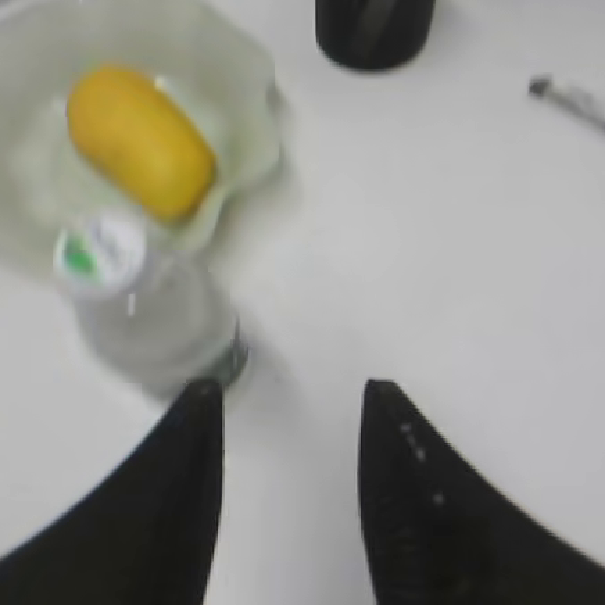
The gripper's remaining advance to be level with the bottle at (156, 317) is 12.3 cm.
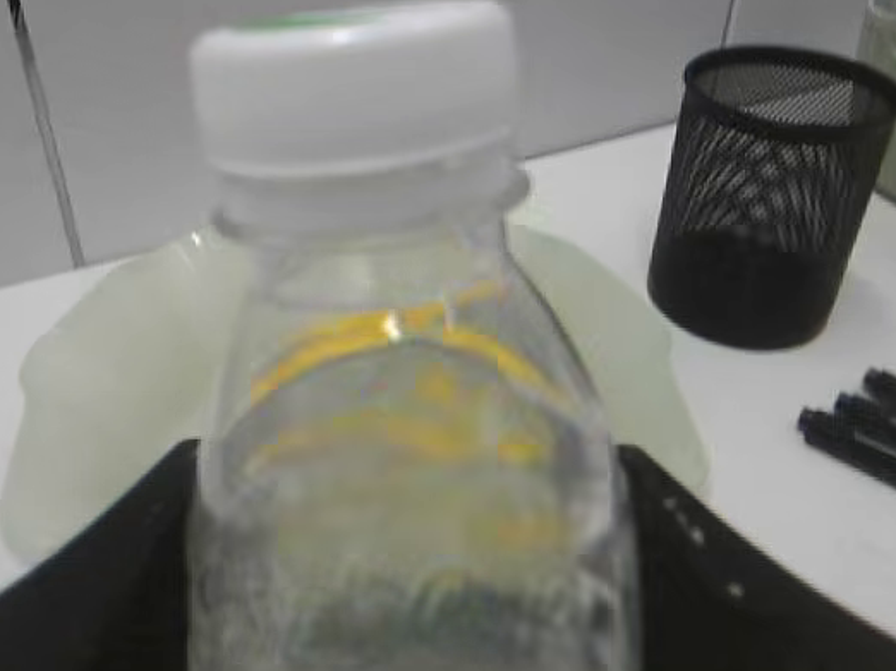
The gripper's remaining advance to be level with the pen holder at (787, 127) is 20.7 cm.
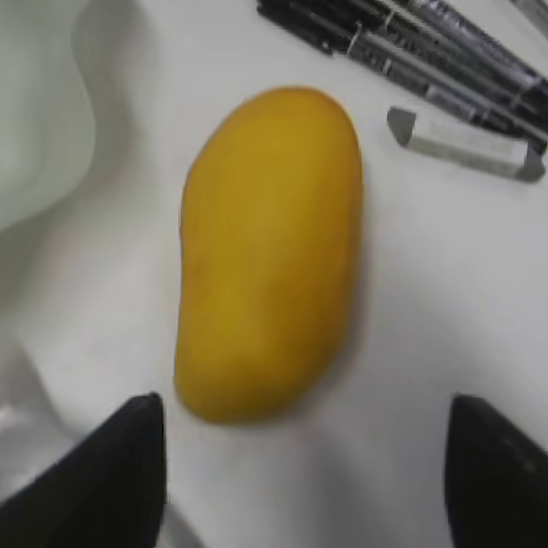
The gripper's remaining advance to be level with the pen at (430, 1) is 19.7 cm.
